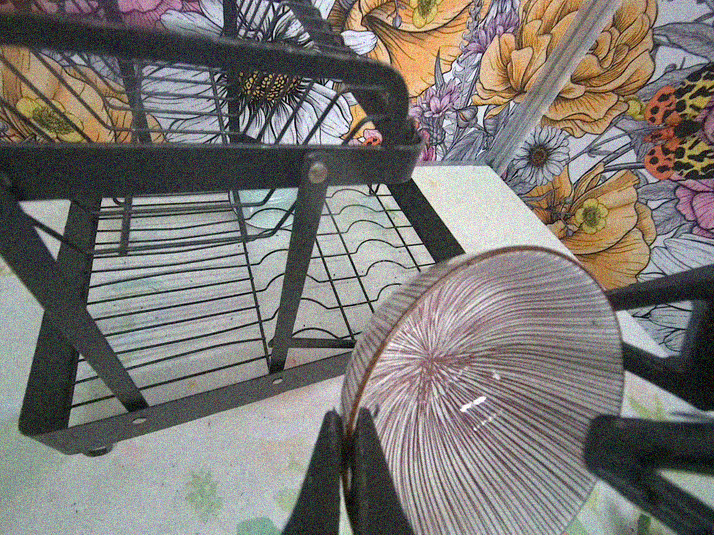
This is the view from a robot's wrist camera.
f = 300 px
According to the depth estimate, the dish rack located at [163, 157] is 92 mm from the camera.
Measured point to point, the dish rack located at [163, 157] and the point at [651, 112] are 723 mm apart.
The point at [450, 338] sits 142 mm from the camera.
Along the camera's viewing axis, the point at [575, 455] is 131 mm out.
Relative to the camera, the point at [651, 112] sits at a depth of 508 mm.
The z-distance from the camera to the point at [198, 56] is 77 mm.
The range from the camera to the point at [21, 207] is 84 mm.
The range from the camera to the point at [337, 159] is 117 mm.
